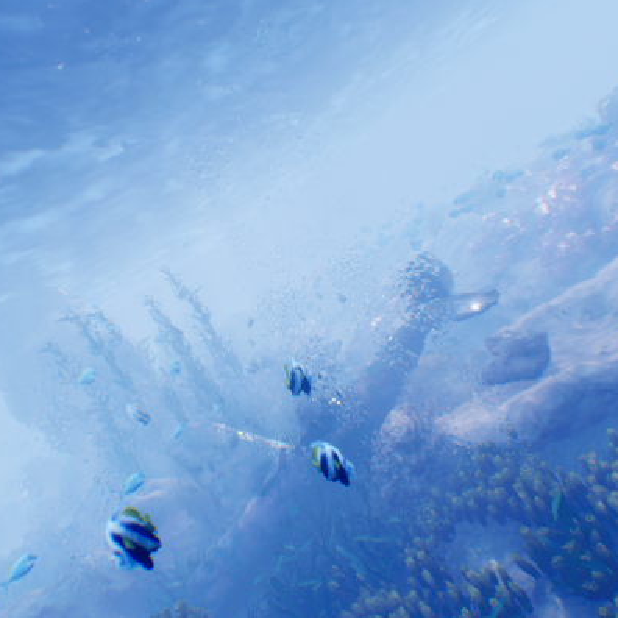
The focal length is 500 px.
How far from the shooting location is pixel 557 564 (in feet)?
22.7

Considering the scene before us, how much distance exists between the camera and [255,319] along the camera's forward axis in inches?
1558

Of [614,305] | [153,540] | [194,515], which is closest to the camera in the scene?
[153,540]

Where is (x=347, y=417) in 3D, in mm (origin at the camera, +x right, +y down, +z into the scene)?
(893, 2588, 12719)

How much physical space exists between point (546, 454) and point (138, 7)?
1326cm

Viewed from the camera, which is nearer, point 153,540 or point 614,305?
point 153,540

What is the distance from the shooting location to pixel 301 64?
73.4ft

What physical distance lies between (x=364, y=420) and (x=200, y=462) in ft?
19.0

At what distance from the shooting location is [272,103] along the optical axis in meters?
25.2

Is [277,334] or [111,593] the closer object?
[111,593]

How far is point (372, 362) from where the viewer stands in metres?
13.6

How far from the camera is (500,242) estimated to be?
80.2ft

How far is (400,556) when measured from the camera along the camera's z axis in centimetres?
909

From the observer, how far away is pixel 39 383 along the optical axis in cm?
2892

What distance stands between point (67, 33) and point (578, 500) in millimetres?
13632

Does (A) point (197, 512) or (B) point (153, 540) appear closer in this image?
(B) point (153, 540)

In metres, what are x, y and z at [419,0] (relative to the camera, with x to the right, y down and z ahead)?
(5.48, -15.53, 23.87)

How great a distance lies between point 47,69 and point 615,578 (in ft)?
48.0

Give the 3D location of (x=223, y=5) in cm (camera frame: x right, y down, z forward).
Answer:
(-251, -893, 1366)

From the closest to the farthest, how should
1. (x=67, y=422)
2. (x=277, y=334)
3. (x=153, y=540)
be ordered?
(x=153, y=540) → (x=67, y=422) → (x=277, y=334)

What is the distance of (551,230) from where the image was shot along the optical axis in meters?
21.4

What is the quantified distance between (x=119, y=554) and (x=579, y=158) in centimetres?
2605

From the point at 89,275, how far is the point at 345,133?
1090 inches
